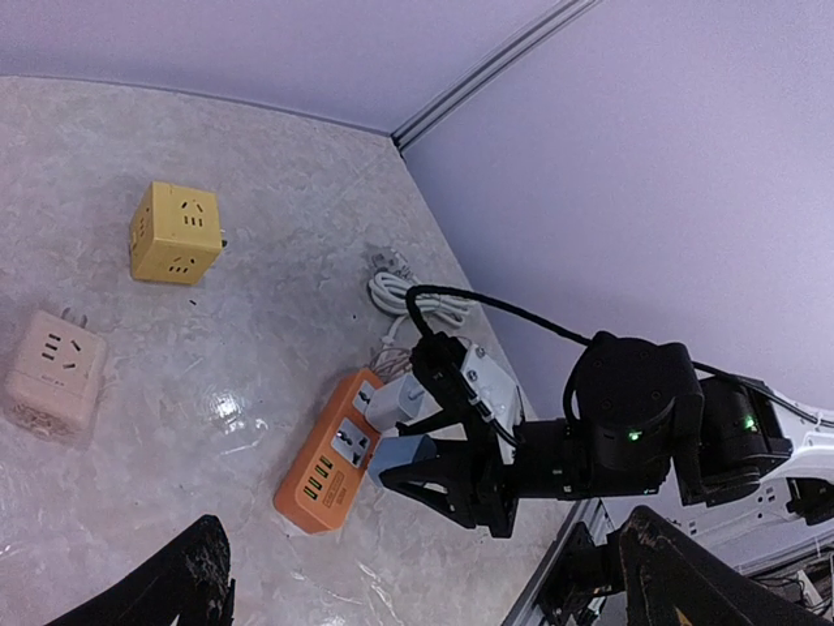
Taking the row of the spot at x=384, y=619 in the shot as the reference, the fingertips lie above it.
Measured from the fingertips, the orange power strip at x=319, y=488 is 265mm away.
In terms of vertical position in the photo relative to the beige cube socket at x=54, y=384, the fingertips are further down.
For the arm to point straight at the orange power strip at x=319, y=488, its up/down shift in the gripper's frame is 180mm down.
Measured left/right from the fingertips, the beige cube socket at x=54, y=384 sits 201mm left.
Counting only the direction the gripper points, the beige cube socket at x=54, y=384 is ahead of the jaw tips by 98mm.
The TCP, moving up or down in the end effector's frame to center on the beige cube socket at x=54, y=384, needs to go 34mm down.
